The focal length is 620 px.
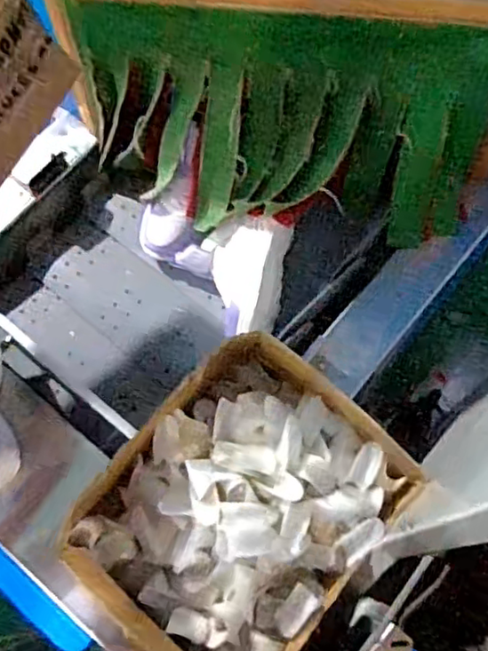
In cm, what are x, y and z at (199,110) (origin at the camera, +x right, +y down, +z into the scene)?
(-5.6, -26.8, 79.8)

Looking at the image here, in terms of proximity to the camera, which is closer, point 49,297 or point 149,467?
point 149,467

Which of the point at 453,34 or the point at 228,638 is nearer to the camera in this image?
the point at 228,638

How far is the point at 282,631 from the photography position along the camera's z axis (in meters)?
0.61

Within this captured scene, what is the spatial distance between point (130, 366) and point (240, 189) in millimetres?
280

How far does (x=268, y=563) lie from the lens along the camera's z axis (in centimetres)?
61.0

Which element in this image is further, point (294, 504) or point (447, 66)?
point (447, 66)

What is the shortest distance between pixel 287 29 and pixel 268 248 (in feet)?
0.81

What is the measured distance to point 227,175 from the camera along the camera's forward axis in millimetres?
826

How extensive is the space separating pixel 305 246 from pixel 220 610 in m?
0.46

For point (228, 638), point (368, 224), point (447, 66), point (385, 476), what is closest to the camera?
point (228, 638)

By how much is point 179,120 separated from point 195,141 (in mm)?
33

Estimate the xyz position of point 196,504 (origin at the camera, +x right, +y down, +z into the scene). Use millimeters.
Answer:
(-47, 177, 601)

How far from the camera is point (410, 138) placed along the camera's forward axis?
79.0 centimetres

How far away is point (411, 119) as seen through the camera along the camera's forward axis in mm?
779

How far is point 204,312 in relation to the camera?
0.87m

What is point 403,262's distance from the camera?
2.708 ft

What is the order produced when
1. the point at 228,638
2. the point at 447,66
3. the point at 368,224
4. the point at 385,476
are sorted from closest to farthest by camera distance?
the point at 228,638 → the point at 385,476 → the point at 447,66 → the point at 368,224

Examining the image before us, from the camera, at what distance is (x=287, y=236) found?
81.3 centimetres

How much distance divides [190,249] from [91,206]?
179 mm

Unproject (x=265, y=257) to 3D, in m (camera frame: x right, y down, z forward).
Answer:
(0.027, -0.086, 0.804)

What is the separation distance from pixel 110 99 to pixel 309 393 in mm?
479

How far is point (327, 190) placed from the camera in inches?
31.46
